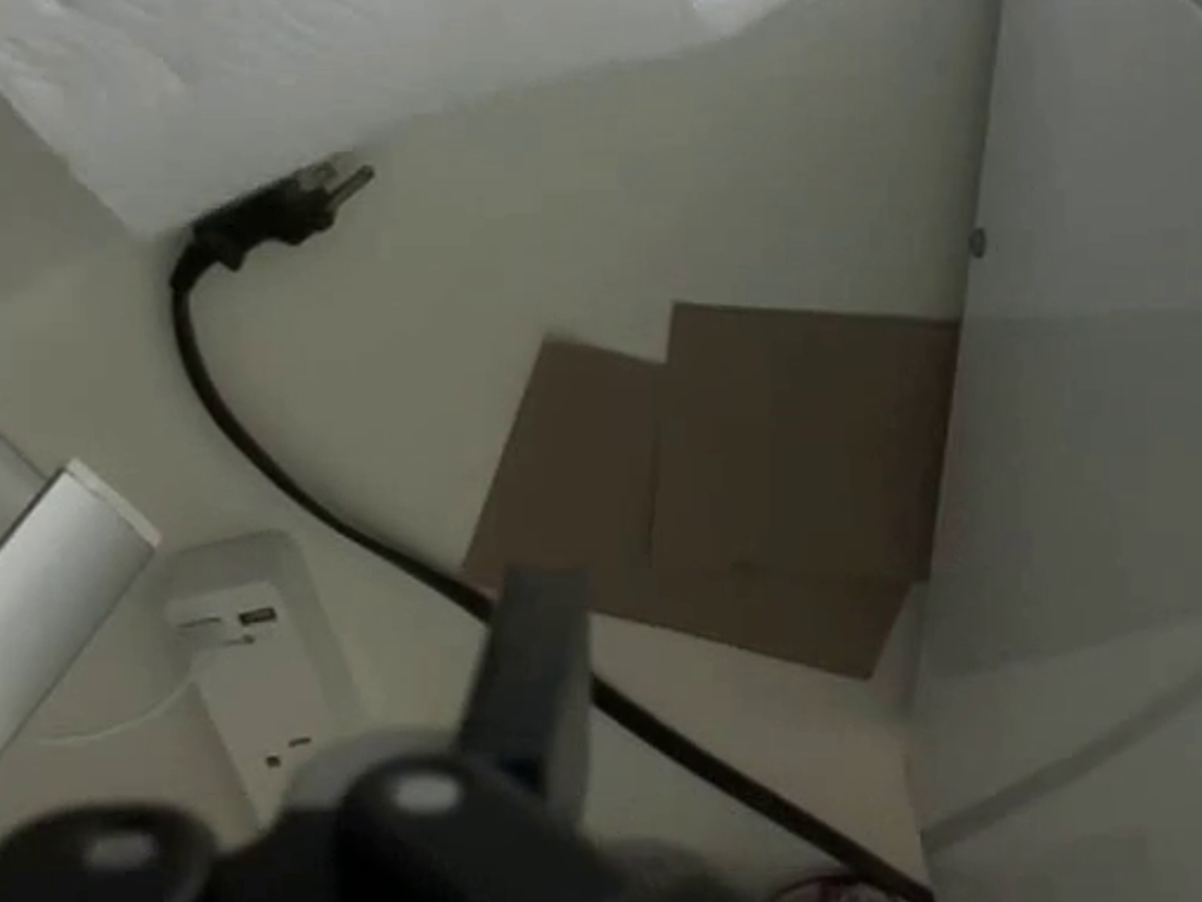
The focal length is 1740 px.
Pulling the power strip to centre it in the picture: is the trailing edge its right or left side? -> left
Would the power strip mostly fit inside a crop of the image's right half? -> no
